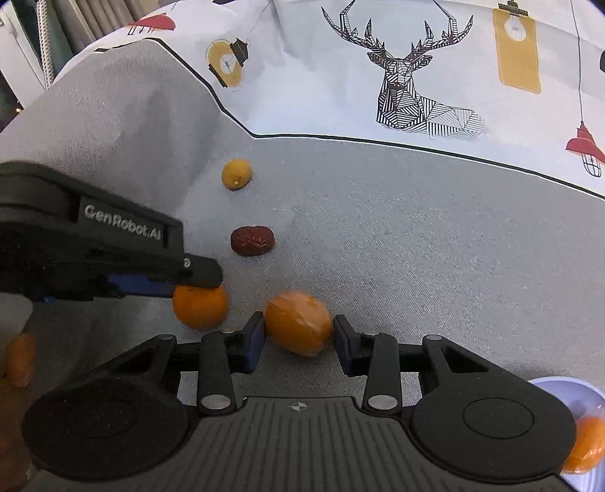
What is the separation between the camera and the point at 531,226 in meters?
0.175

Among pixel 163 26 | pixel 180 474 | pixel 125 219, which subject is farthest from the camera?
pixel 163 26

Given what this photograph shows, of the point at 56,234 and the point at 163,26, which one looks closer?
the point at 56,234

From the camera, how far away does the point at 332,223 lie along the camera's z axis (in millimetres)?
217

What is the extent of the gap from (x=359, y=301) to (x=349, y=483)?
0.488 feet

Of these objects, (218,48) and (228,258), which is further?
(218,48)

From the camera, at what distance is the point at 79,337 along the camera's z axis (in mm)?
175

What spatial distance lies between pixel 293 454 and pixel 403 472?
0.064 ft

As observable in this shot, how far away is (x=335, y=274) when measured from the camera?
0.193 metres

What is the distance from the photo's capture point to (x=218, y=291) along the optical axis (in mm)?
180

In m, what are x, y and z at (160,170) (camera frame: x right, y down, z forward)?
(-0.126, -0.074, 0.228)

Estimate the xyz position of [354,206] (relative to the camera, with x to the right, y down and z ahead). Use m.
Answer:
(0.044, -0.037, 0.222)

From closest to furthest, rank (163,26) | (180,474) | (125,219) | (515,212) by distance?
(180,474), (125,219), (515,212), (163,26)

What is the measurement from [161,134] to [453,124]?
0.961 ft

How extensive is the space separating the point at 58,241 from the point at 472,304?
21.6cm

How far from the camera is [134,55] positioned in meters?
0.178

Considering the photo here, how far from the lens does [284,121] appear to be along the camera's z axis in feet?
0.994

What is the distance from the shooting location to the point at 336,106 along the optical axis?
29.8 cm

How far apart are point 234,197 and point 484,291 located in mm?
222

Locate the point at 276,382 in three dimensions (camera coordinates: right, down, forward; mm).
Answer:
(-14, 80, 161)

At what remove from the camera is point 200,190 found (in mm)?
265

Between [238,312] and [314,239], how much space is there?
3.05 inches

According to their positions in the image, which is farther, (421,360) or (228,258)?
(228,258)
